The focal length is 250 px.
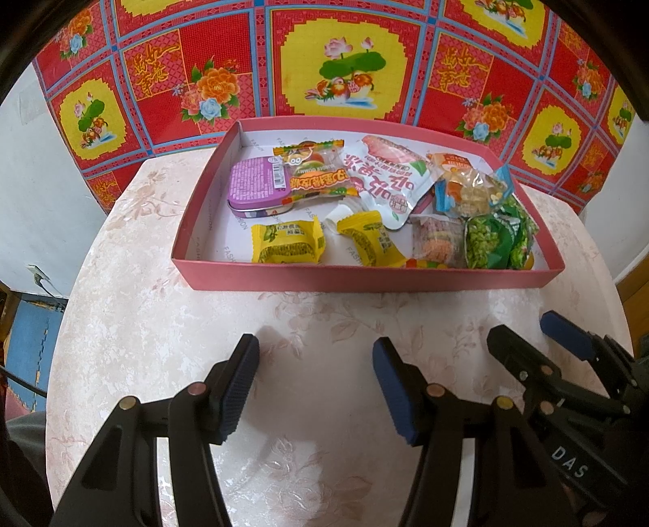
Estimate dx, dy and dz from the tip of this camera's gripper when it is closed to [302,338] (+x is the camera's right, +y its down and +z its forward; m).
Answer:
(-0.006, -0.002, -0.003)

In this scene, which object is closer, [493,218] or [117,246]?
[493,218]

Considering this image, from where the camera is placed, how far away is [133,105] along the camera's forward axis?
16.2cm

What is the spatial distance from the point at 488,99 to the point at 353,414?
31.1 cm

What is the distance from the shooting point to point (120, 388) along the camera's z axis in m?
0.10

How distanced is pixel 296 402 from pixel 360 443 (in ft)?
0.13

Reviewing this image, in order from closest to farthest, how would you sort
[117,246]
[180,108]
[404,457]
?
[404,457] < [117,246] < [180,108]

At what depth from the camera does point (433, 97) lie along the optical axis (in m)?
0.18

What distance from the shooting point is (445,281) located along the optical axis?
13.0cm

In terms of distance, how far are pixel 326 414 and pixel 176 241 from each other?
0.12 m

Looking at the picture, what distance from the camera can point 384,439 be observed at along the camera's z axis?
3.96 inches

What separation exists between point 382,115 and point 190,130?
0.20 metres

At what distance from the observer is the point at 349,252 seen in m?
0.16

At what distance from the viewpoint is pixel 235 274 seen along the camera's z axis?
0.12 m

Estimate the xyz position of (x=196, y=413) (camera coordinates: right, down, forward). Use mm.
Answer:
(-37, 43, 62)

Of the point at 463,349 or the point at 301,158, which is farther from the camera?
the point at 301,158

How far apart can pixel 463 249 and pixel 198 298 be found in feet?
0.55

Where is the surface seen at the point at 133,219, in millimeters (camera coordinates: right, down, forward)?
(-157, -50, 170)

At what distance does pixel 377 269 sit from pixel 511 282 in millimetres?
111

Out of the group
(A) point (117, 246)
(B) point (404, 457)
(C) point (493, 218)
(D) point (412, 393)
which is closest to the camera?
(D) point (412, 393)

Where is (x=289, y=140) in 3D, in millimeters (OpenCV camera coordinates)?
(-25, -136, 220)

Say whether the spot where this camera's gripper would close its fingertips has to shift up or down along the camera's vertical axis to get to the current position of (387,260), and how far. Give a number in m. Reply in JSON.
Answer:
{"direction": "up", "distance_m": 0.044}

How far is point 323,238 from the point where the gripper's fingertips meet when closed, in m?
0.06

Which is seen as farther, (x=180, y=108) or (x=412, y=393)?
(x=180, y=108)

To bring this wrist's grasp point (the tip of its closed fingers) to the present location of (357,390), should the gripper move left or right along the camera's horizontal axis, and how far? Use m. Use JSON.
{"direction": "right", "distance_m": 0.022}

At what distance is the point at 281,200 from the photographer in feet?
0.52

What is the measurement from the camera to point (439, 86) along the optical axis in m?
0.17
